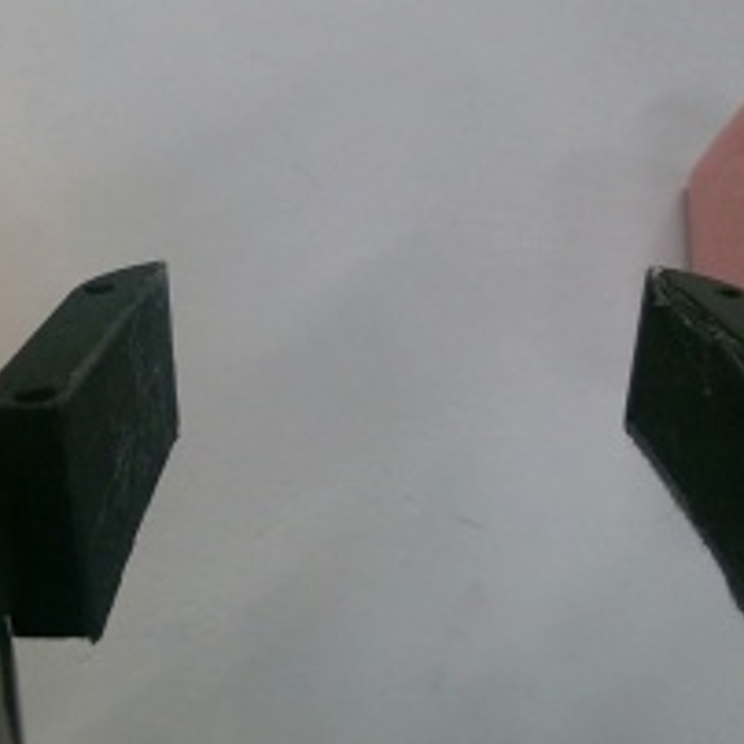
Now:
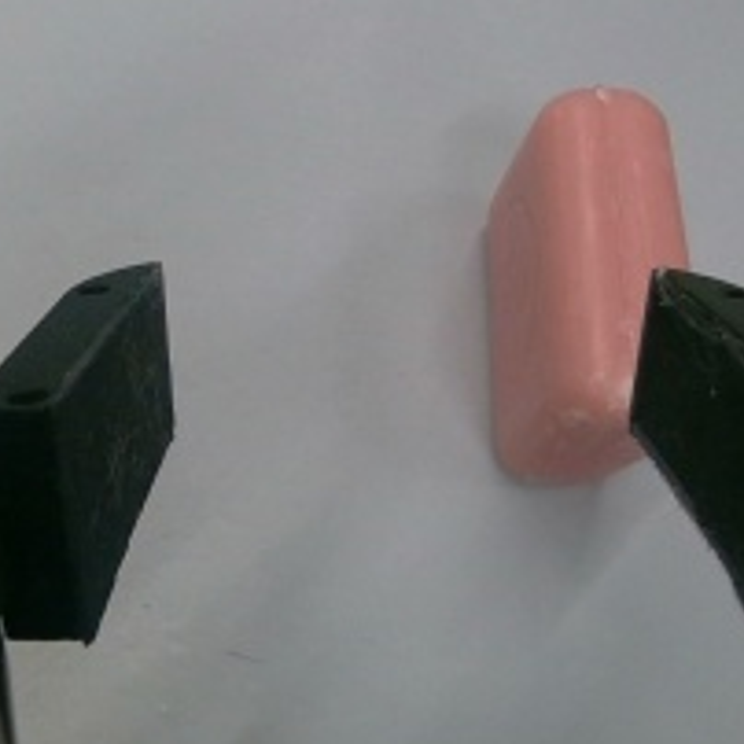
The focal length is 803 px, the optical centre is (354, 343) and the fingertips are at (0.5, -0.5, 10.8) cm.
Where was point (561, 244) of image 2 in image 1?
out of view
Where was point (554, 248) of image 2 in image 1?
out of view
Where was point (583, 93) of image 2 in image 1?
out of view
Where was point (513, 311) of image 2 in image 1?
[725, 250]
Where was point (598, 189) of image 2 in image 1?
out of view
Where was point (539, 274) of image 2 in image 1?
out of view
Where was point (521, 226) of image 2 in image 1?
[742, 174]
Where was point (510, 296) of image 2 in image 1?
[721, 238]
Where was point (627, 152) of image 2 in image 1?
out of view
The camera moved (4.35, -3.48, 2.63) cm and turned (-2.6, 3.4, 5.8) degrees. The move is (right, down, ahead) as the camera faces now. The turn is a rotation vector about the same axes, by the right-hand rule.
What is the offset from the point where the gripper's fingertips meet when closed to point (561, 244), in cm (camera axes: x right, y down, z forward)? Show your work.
In image 1: out of view, so can't triangulate
Depth ≈ 16.1 cm
Right of the camera = (x - centre x) · depth / focal length = (561 - 354) · 16.1 / 803 = 4.2 cm
Down from the camera = (y - centre y) · depth / focal length = (244 - 343) · 16.1 / 803 = -2.0 cm
Offset = (right, down, depth) - fingertips = (4.2, -2.0, 16.1) - (0.5, -0.5, 10.8) = (3.7, -1.5, 5.3) cm
Between the fingers? no
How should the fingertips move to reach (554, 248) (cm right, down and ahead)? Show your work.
In image 1: out of view, so can't triangulate
Depth ≈ 16.2 cm
Right of the camera = (x - centre x) · depth / focal length = (554 - 354) · 16.2 / 803 = 4.0 cm
Down from the camera = (y - centre y) · depth / focal length = (248 - 343) · 16.2 / 803 = -1.9 cm
Offset = (right, down, depth) - fingertips = (4.0, -1.9, 16.2) - (0.5, -0.5, 10.8) = (3.5, -1.4, 5.4) cm
Between the fingers? no
